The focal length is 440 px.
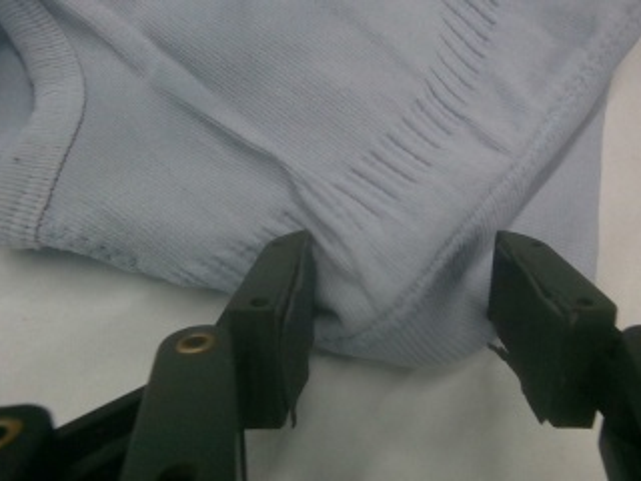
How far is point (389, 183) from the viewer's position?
0.10m

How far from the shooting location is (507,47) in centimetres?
11.5

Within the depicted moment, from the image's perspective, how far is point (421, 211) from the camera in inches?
3.70

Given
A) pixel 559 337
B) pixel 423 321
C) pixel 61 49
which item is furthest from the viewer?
pixel 61 49

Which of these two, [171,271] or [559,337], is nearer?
[559,337]

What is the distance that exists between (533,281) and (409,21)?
0.09 m

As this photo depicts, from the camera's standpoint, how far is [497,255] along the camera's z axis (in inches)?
3.30

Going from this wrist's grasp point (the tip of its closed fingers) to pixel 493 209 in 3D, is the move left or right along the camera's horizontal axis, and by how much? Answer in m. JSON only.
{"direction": "right", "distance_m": 0.020}

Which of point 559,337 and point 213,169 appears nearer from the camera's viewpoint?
point 559,337

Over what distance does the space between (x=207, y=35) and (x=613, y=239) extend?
135 mm

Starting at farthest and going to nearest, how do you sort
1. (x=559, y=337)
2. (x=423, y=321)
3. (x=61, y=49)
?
(x=61, y=49), (x=423, y=321), (x=559, y=337)

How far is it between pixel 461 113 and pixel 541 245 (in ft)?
0.13

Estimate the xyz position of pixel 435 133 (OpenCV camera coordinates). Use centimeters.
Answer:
(2.8, -2.6, 10.2)

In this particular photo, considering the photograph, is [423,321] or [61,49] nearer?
[423,321]

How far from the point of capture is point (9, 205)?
0.10m

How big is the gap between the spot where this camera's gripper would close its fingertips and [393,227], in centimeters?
2.3

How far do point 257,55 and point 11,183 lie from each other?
0.199ft

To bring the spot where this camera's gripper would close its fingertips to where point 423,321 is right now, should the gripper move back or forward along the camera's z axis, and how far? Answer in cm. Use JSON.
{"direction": "back", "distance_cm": 2.1}

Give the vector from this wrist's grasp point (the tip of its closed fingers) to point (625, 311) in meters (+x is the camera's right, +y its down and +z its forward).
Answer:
(0.071, 0.014, 0.009)

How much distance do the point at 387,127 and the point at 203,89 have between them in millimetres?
45

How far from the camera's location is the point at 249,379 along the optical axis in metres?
0.07

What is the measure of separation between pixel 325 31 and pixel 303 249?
66 mm

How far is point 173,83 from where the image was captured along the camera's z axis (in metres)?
0.11

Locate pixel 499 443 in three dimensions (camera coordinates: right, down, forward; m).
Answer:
(0.045, 0.051, 0.104)

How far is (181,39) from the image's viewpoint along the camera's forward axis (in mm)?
109

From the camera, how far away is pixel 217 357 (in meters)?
0.06

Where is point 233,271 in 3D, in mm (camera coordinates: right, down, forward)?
(-18, 7, 95)
